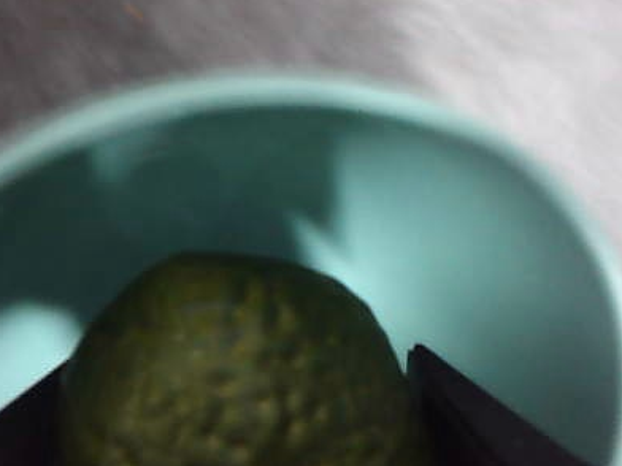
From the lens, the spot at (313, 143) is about 15 centimetres away.
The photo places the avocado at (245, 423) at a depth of 9 centimetres.
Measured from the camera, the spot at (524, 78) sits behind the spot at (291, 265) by 5 centimetres.
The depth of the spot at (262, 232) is 15 centimetres.
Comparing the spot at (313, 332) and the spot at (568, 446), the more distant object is the spot at (568, 446).
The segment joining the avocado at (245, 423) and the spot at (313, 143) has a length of 8 centimetres.
